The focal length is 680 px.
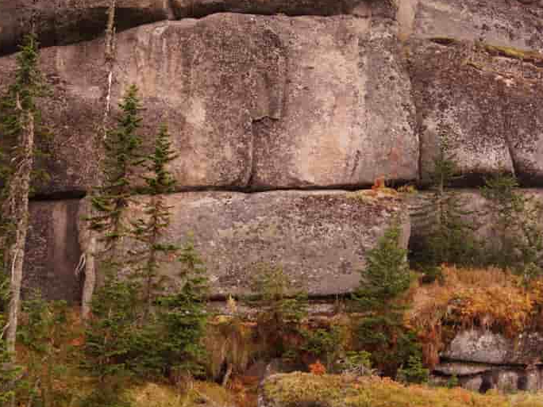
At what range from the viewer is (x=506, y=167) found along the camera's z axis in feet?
74.5

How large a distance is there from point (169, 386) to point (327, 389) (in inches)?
144

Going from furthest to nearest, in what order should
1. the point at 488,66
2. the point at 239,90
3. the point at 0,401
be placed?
the point at 488,66 → the point at 239,90 → the point at 0,401

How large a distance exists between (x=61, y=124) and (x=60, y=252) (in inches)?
156

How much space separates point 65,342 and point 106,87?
7.27 metres

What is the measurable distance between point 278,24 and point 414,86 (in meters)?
5.12

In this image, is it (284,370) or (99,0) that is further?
(99,0)

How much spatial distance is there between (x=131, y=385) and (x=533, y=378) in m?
10.7

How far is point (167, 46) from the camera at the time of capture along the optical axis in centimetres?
2129

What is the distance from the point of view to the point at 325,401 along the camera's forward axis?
44.0 feet

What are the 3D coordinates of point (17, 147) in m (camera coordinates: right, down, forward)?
(-5.89, -1.31, 15.98)

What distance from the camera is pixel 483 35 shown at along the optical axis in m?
26.8

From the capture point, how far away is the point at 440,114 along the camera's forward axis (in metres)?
22.8

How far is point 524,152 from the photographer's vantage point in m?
23.4

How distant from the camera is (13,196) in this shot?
52.0 feet

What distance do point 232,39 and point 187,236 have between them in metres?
6.39

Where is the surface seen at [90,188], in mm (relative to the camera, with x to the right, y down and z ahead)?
(-4997, -415, 18929)

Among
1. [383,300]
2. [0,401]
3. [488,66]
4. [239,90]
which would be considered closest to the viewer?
[0,401]

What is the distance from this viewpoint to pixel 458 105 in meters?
23.0

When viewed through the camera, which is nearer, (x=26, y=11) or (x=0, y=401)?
(x=0, y=401)

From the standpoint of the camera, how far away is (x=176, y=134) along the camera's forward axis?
20648 millimetres

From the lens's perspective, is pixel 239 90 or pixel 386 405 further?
pixel 239 90

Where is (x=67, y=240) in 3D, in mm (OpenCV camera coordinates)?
(-6112, 1120, 20631)
